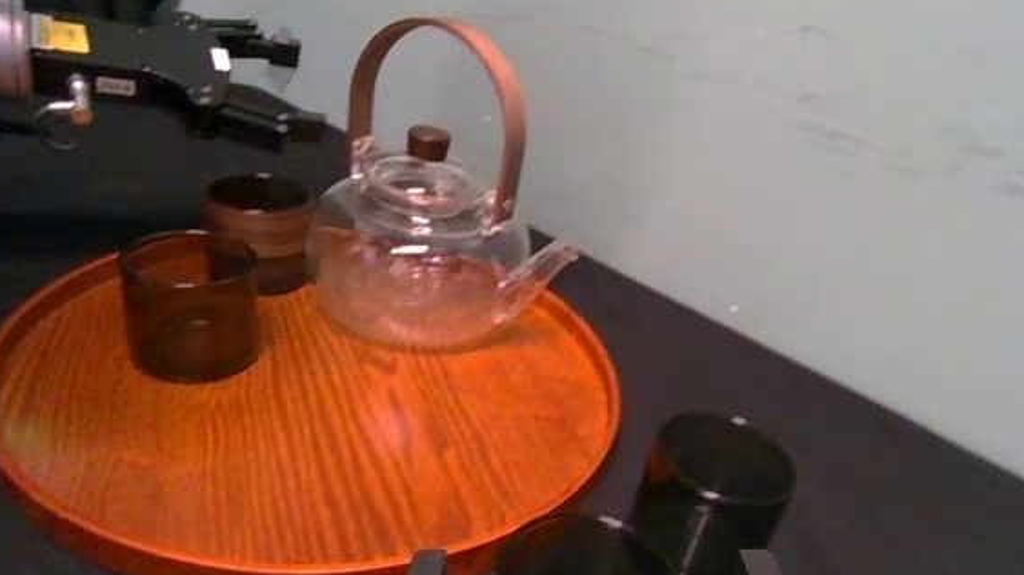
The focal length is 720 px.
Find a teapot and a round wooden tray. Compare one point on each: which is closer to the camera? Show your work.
Teapot: at (421, 255), depth: about 41.8 cm
Round wooden tray: at (291, 481), depth: about 33.2 cm
Depths: 33.2 < 41.8
Closer: round wooden tray
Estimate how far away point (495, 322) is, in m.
0.450
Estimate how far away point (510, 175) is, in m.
0.414
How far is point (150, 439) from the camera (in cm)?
33.5
